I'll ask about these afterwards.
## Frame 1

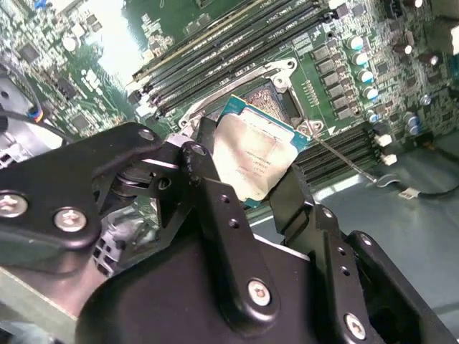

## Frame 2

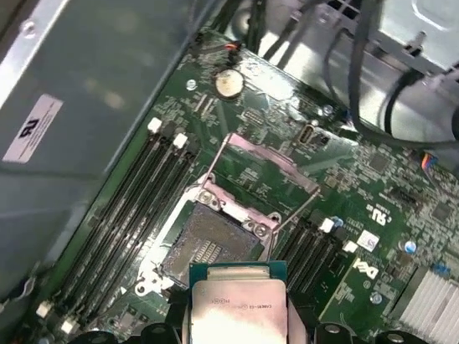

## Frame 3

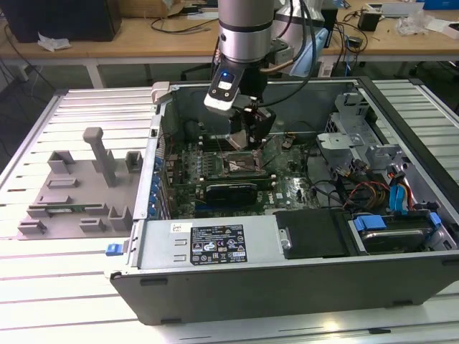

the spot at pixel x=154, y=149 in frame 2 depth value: 0.240 metres
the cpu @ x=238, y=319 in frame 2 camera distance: 0.148 metres
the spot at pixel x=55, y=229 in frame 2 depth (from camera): 0.210 metres
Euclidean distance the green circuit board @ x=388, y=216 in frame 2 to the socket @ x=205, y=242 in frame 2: 0.135 metres
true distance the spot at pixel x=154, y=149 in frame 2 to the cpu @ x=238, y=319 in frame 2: 0.137 metres
